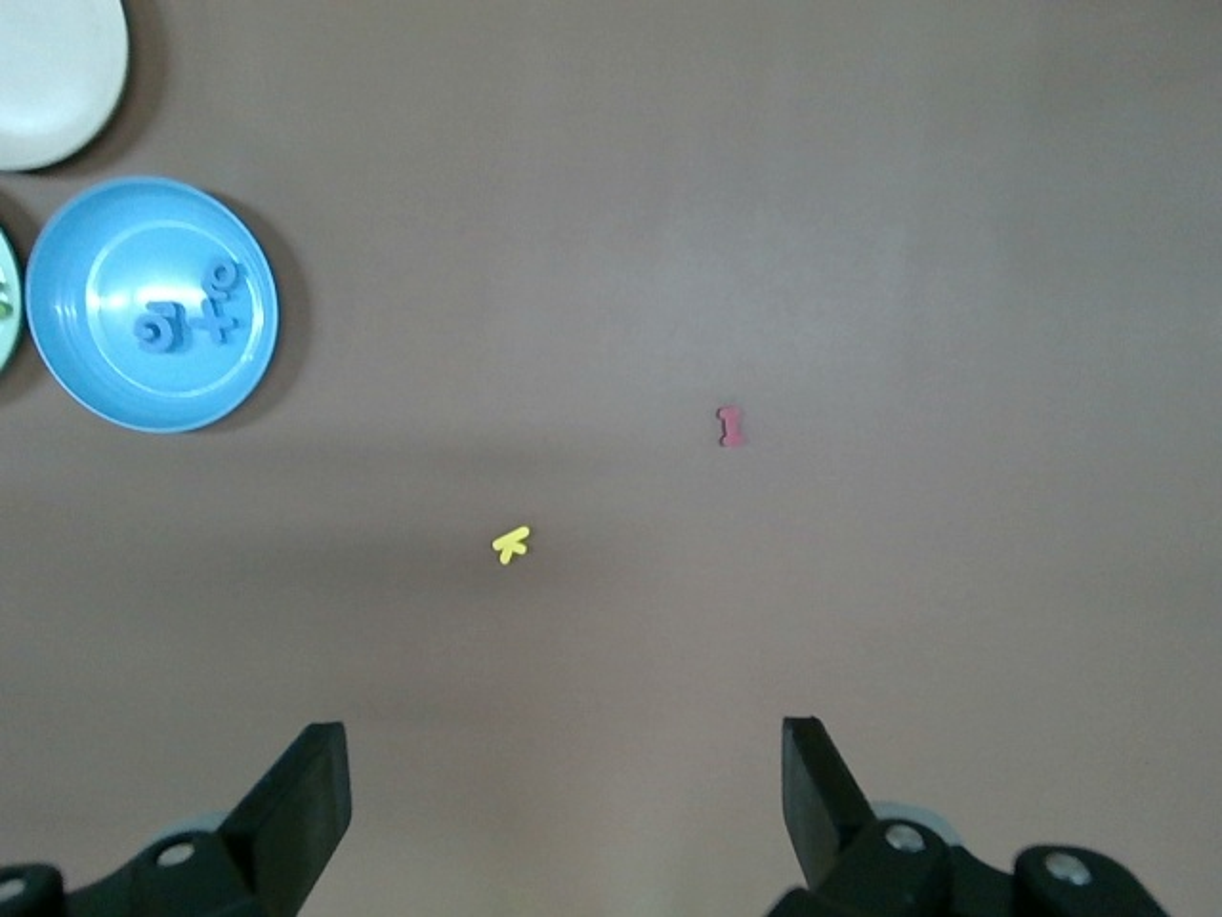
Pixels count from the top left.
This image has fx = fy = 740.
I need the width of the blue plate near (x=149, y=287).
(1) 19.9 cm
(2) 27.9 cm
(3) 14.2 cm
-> 1
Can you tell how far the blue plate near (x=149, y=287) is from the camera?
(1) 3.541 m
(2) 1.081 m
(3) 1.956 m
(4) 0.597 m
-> 4
